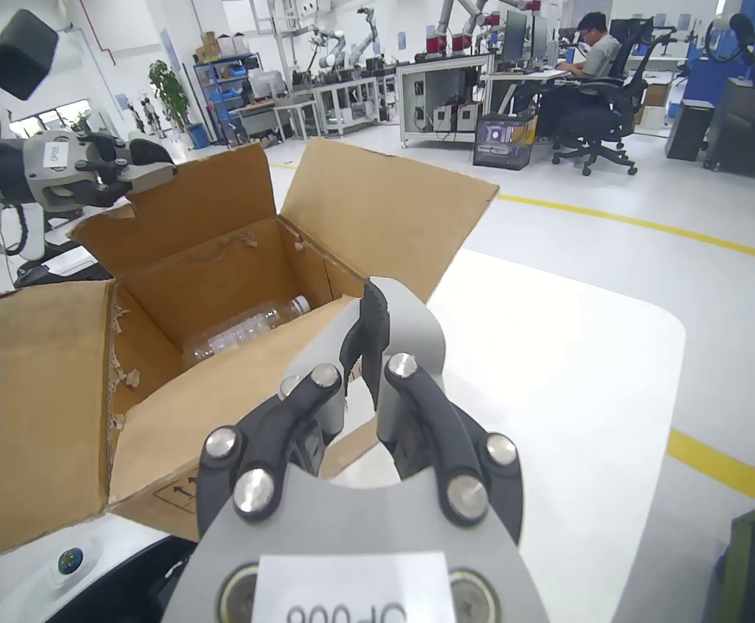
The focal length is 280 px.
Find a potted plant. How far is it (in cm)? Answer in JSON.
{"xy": [163, 78], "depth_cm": 512.9}
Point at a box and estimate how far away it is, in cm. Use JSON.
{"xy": [163, 243], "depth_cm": 37.5}
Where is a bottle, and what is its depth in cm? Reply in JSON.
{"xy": [263, 318], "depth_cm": 45.6}
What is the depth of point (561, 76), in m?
2.357
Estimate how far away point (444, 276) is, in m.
0.522
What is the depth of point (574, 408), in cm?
30.8
